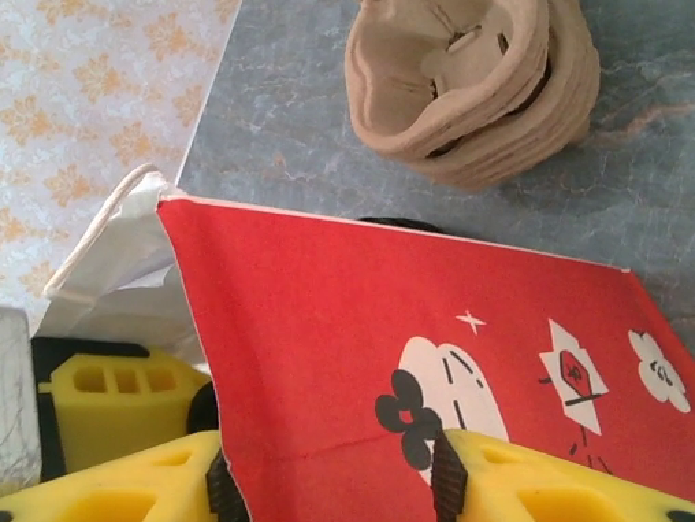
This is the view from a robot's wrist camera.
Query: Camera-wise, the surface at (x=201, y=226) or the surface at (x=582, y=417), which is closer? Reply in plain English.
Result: the surface at (x=201, y=226)
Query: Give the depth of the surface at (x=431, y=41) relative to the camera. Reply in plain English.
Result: It's about 0.296m away.
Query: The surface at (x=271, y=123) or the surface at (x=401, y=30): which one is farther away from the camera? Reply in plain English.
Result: It would be the surface at (x=271, y=123).
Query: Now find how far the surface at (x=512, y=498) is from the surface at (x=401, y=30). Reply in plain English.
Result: Around 0.275m, point to point.
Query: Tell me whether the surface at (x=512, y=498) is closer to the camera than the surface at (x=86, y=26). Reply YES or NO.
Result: YES
